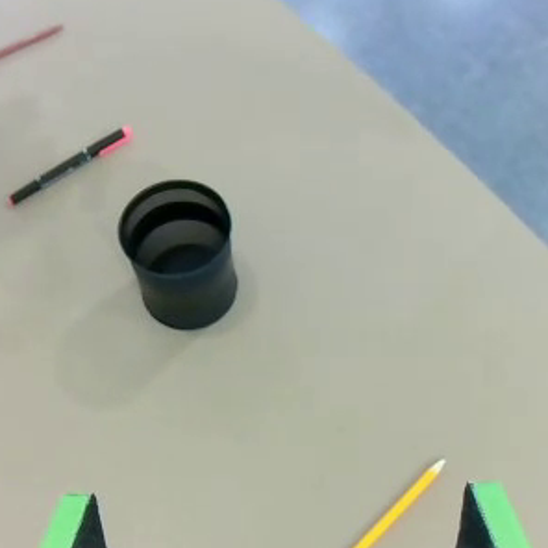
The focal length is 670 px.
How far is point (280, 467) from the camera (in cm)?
50.8
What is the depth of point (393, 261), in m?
0.579
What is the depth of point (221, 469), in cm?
50.7
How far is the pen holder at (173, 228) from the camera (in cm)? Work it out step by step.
Real size ≈ 12.1 cm
Opposite edges: (157, 183), (212, 323)
Size in pixels = √((212 - 157)² + (323 - 183)²) = 150 px
Distance from the camera = focal length · real size / size in pixels = 670 · 12.1 / 150 = 54.0 cm
